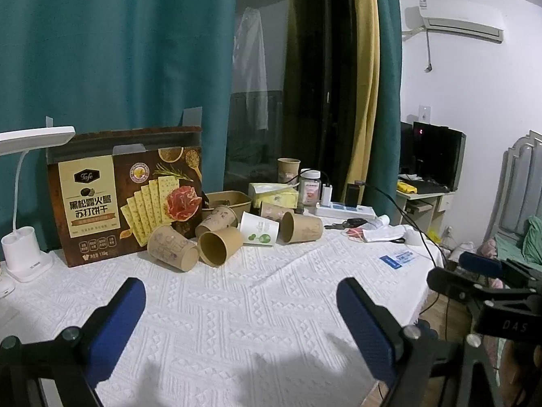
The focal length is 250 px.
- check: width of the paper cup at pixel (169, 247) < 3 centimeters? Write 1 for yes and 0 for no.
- 0
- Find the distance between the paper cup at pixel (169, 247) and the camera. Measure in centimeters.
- I'd say 44.4 centimeters.
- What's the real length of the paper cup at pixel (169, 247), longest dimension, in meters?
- It's about 0.102 meters long.
